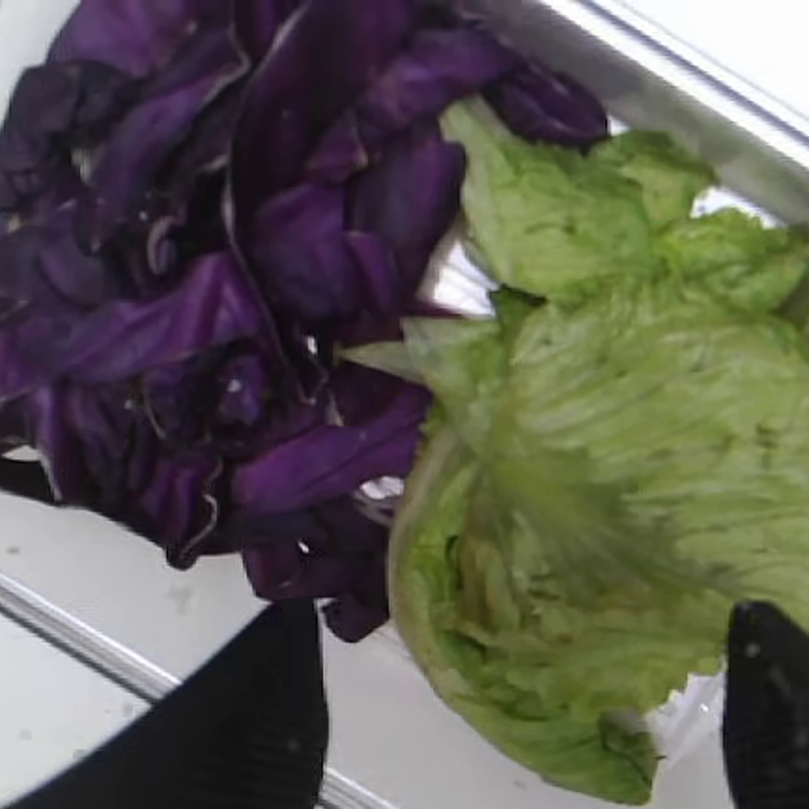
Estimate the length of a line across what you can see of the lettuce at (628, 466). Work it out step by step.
True size ~ 11.8 cm
Endpoints: (506, 754), (738, 211)
Size in pixels = sqrt((738 - 506)**2 + (754 - 211)**2) = 590 px
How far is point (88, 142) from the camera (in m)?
0.174
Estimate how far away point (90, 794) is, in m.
0.074
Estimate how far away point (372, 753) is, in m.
0.210
